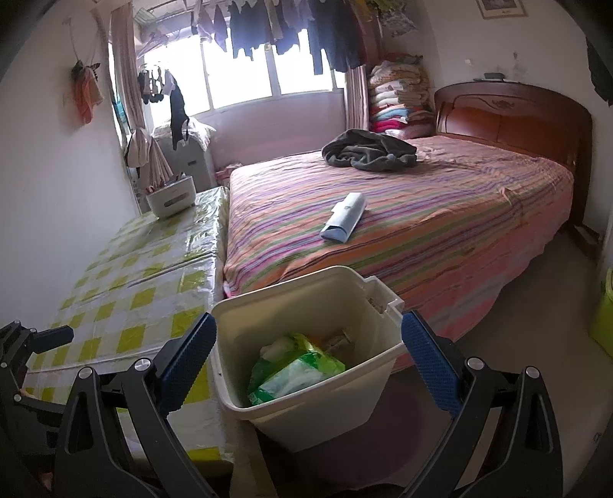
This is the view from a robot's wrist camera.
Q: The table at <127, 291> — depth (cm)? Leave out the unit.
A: 39.2
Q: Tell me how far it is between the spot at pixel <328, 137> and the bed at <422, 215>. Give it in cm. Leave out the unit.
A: 261.1
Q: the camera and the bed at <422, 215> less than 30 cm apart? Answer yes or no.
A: no
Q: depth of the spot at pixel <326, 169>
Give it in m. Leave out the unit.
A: 0.945
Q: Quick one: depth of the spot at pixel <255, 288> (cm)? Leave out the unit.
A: 36.6
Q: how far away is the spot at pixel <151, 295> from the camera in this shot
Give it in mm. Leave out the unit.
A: 372
